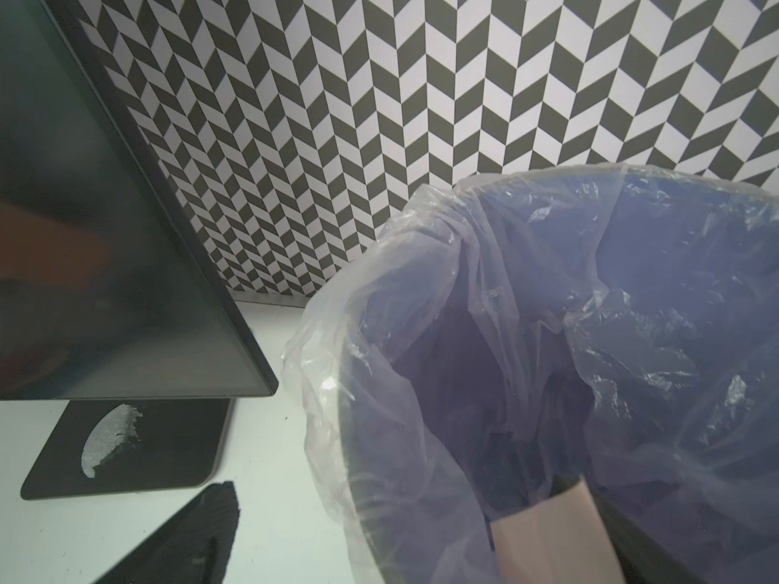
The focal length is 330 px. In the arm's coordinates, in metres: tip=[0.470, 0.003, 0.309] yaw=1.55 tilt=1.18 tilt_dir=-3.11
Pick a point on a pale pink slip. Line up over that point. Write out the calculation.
Pale pink slip: at (555, 535)
Where the gripper would land: (388, 508)
Offset right in the picture ~ 0.037 m
Offset up in the picture ~ -0.013 m
Picture right, in the arm's axes = (cos(yaw), sin(yaw)) = (cos(1.55), sin(1.55)) = (0.021, 1.000)
Picture up, in the arm's axes = (-sin(yaw), cos(yaw)) = (-1.000, 0.021)
Move = offset right * picture right + offset up * picture up = 0.037 * (0.021, 1.000) + (-0.013) * (-1.000, 0.021) = (0.014, 0.037) m
New position = tip + move = (0.470, 0.003) + (0.014, 0.037) = (0.484, 0.040) m
Distance to move = sqrt(0.014**2 + 0.037**2) = 0.040 m
Lined up before the move (within 0.02 m)? 0.040 >= 0.02, so no
